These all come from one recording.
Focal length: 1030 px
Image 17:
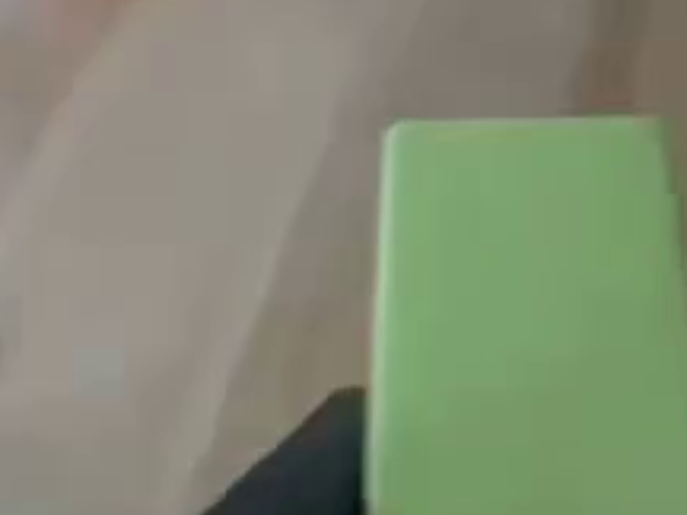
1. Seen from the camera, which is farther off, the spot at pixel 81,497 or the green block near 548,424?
spot at pixel 81,497
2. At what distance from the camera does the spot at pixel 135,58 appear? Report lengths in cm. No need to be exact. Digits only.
17
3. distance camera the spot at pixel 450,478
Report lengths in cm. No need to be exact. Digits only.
8
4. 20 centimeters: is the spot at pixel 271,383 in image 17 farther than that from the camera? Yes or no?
no
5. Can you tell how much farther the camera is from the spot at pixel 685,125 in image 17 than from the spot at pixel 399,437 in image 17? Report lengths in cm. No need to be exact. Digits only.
6
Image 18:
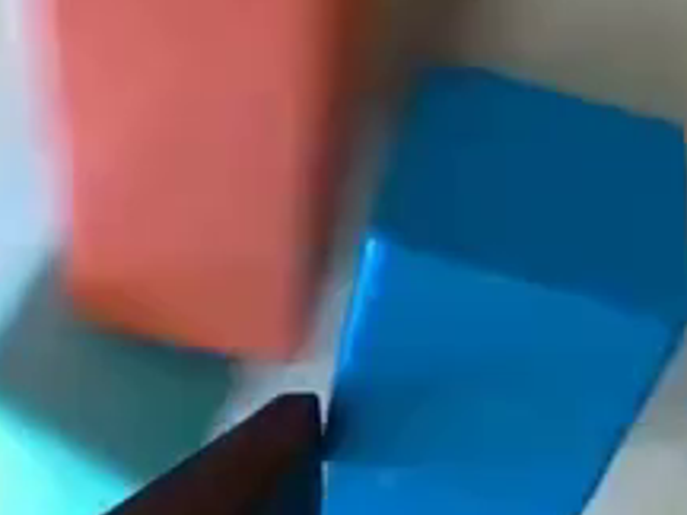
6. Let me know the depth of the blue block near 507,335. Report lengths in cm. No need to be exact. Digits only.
10
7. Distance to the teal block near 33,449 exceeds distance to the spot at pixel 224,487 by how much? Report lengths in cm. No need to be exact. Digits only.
4
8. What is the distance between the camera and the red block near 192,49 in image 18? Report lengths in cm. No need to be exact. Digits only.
10
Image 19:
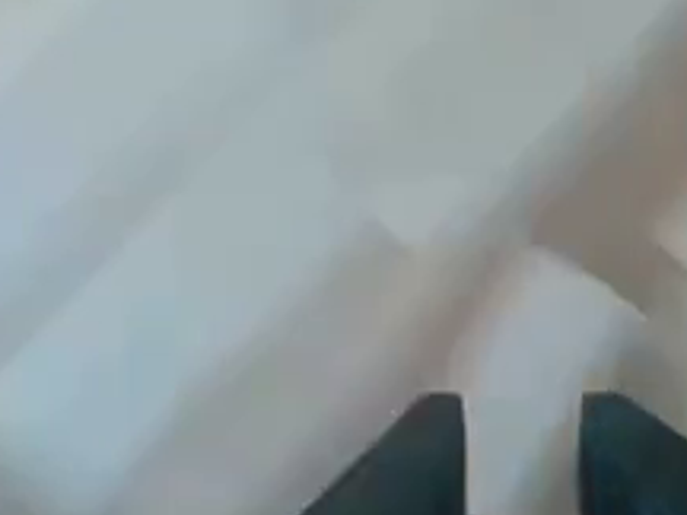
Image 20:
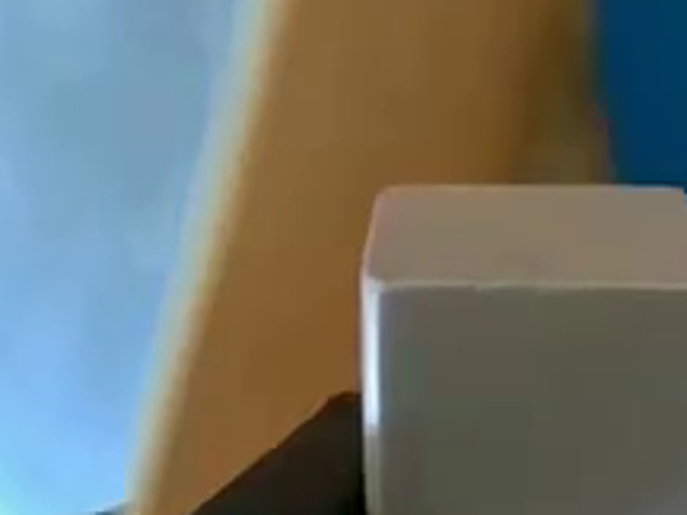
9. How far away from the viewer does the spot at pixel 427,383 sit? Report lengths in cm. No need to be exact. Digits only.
8
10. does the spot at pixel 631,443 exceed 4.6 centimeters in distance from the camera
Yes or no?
yes
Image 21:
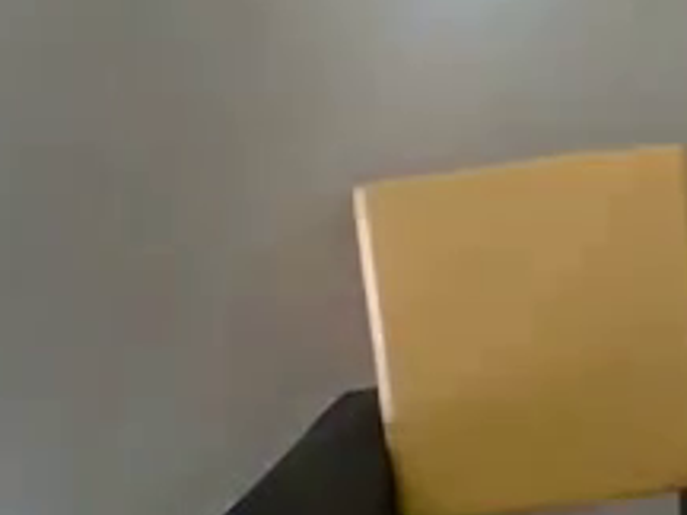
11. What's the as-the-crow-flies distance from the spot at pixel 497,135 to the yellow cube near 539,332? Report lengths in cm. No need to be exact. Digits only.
5
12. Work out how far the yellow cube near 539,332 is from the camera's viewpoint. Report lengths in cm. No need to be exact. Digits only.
9
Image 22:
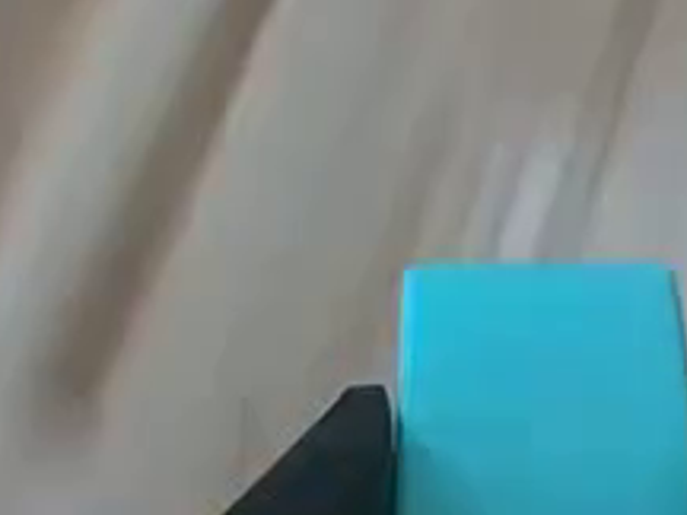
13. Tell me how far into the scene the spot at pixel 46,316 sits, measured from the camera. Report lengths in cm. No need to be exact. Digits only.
27
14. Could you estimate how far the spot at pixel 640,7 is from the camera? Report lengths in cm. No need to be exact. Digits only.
29
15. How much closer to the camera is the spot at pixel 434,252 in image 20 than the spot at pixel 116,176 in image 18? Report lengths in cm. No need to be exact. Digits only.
4
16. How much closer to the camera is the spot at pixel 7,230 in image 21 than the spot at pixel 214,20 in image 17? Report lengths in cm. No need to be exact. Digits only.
6
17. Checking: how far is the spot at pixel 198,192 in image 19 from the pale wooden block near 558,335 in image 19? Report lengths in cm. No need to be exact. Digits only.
11
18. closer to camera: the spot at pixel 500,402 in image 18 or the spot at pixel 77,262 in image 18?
spot at pixel 500,402 in image 18
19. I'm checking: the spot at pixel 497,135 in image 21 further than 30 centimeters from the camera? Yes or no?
no
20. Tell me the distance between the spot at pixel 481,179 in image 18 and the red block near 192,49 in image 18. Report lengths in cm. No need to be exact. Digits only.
3
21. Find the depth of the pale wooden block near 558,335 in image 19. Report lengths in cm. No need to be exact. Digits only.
27
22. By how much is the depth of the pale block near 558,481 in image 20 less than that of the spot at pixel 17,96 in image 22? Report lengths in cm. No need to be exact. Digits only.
22
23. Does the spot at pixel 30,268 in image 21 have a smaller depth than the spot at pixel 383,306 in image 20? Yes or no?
no
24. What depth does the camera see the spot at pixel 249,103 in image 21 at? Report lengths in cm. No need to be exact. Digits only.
12
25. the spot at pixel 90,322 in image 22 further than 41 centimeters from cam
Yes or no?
no
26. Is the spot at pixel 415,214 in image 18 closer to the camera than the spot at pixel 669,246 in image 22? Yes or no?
yes
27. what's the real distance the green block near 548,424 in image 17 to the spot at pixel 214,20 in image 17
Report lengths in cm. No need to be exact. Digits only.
12
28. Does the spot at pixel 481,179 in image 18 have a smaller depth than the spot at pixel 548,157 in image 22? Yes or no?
yes
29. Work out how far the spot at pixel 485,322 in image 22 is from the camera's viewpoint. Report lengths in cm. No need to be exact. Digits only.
10
